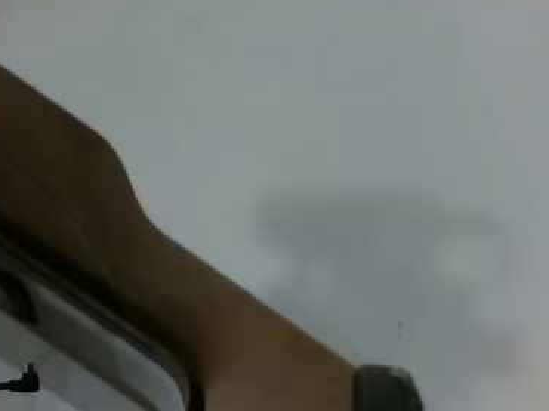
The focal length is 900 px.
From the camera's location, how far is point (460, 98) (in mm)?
500

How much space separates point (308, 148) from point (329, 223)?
44 millimetres

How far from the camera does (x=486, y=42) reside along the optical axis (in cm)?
49.8

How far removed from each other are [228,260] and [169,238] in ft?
0.217

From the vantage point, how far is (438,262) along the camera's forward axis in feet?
1.661

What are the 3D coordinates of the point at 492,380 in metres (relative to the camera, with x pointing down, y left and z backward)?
(0.097, -0.120, -0.510)

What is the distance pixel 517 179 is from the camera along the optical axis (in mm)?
503

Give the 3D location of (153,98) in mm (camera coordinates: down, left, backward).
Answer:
(-60, 68, -501)

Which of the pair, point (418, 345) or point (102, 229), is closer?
point (418, 345)

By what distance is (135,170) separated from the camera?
1.653 feet

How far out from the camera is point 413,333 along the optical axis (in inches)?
20.04

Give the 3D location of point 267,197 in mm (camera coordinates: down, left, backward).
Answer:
(-5, 4, -504)

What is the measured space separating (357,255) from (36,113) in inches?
11.84

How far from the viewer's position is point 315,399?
0.698m

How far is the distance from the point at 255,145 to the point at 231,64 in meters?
0.047

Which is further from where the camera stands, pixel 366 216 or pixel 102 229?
pixel 102 229

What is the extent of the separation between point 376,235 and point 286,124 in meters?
0.080

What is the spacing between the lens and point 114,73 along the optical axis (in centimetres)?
50.0

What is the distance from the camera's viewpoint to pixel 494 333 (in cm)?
50.9

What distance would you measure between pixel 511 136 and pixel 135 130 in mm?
208

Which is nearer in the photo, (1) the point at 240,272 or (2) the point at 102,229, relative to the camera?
(1) the point at 240,272
